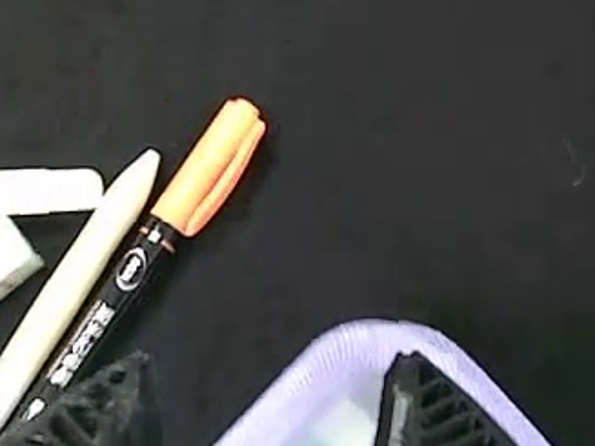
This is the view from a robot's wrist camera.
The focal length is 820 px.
> Between point column 554, row 223 and the orange-capped pen at column 142, row 253, how far is it? (Unit: inches) Just the number.
4.5
> Find the distance between the orange-capped pen at column 142, row 253 and the camera. (Unit: inches) Just the number.
8.7
> Estimate depth: the cream pen at column 51, row 317. (Unit: inches) Just the number.
8.4
> Does the gap between the lens and point column 20, row 57 exceed 4 in? Reply YES or NO.
YES
> Estimate how far from the lens the black table at column 461, row 62 is. (Unit: inches) Just the number.
9.7
> Depth reading at point column 432, row 241? (Unit: inches) Just the number.
9.2
